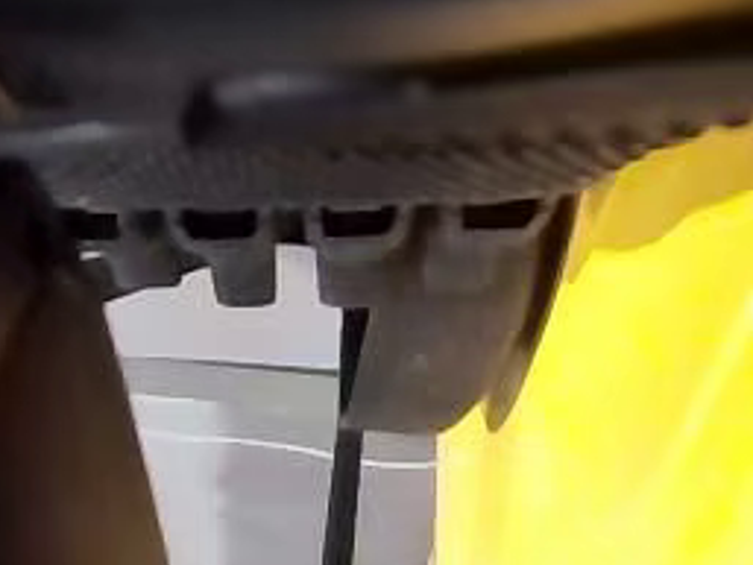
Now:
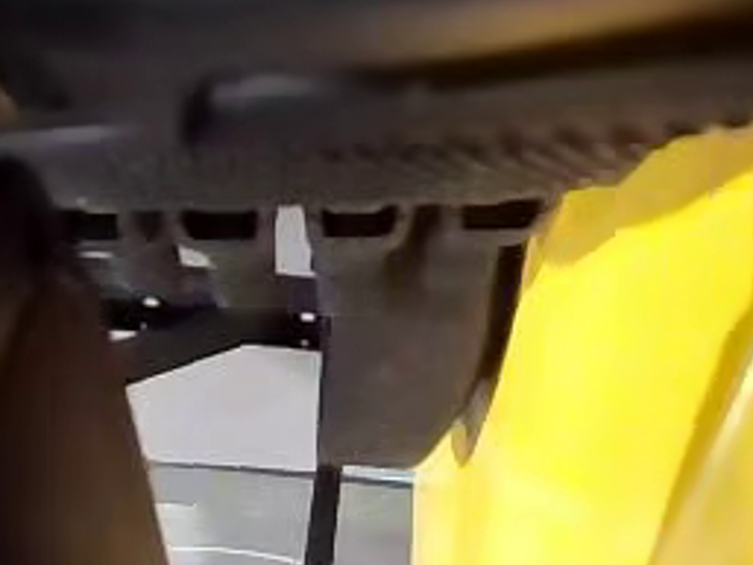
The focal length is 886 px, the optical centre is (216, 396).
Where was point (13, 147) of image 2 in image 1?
on the gripper
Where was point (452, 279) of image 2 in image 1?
on the gripper
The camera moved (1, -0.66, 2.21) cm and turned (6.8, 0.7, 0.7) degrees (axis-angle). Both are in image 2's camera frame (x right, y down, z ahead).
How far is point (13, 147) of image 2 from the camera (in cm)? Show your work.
Match in image 1: it moves with the camera, so can't triangulate
Estimated depth ≈ 6.7 cm
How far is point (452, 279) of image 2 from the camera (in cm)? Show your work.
Match in image 1: it moves with the camera, so can't triangulate
Estimated depth ≈ 12.2 cm
